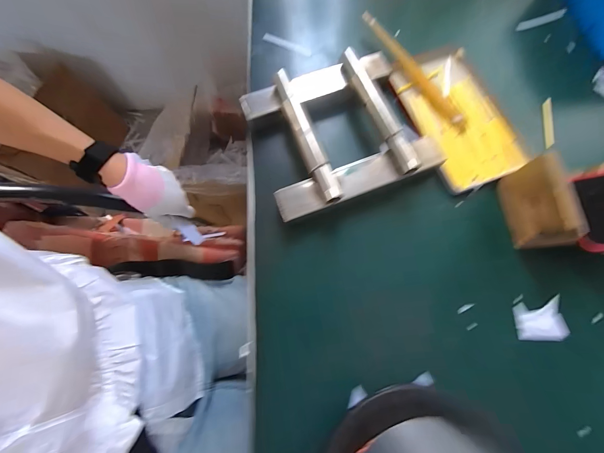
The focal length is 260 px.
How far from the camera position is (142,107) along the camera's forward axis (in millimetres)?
1166

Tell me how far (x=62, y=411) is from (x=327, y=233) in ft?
0.908

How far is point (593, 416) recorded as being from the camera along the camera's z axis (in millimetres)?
256

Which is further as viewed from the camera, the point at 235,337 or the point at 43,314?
the point at 235,337

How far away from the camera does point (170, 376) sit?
35.5 centimetres

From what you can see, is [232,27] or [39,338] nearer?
[39,338]

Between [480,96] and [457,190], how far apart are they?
149 millimetres

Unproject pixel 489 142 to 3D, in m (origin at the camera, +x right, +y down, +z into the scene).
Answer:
(0.242, -0.109, 0.341)

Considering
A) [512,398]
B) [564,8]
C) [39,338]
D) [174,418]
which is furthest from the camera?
[564,8]

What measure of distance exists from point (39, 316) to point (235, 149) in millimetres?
882

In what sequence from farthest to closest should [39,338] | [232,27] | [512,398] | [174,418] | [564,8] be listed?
[232,27], [564,8], [174,418], [512,398], [39,338]

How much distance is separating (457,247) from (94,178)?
0.451 meters

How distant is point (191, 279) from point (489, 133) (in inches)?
19.91

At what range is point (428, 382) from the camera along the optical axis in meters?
0.261

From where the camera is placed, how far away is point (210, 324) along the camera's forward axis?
44.0 cm

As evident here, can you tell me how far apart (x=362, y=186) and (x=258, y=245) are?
14.0 centimetres

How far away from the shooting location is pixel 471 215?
0.313 meters

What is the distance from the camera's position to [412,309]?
293mm

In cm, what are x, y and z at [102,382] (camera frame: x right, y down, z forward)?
(-21.0, 16.5, 27.7)

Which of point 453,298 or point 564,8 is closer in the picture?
point 453,298

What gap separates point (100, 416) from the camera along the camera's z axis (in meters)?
0.264

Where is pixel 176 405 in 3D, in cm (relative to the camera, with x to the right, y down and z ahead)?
(-16.8, 24.0, 35.3)

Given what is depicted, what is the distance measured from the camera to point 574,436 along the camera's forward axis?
0.248 m
